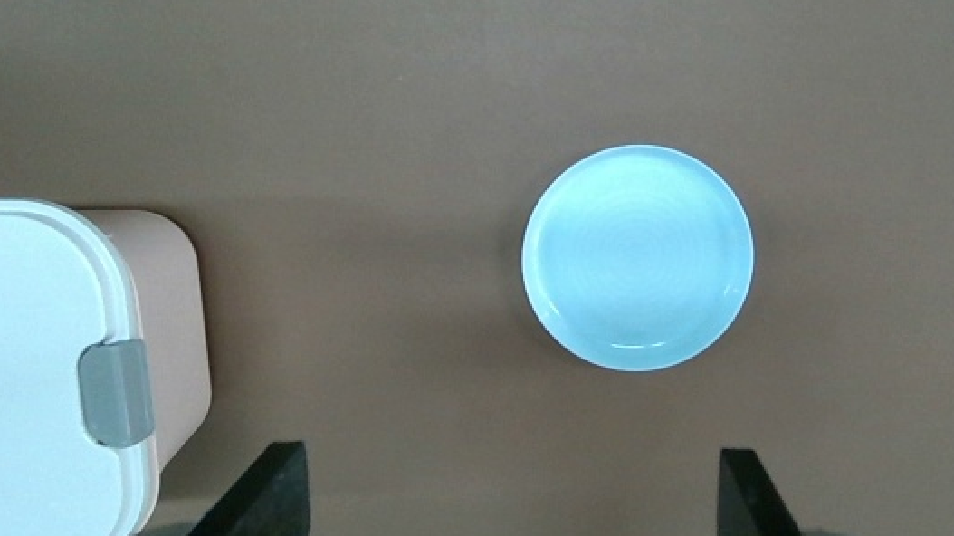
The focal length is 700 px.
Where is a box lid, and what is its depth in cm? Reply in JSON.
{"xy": [67, 422], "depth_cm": 42.4}
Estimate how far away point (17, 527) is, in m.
0.434
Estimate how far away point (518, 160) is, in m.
0.564
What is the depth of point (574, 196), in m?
0.564
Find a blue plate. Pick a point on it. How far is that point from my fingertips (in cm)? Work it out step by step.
Where the fingertips would meet: at (519, 464), depth ≈ 16.4 cm
Blue plate: at (639, 243), depth ≈ 57.1 cm
Forward = object depth − fingertip depth = 57.1 − 16.4 = 40.7 cm
Right of the fingertips ≈ 7.1 cm
Down from the fingertips ≈ -3.2 cm
Total distance = √(forward² + right² + down²) = √(40.7² + 7.1² + (-3.2)²) = 41.4 cm
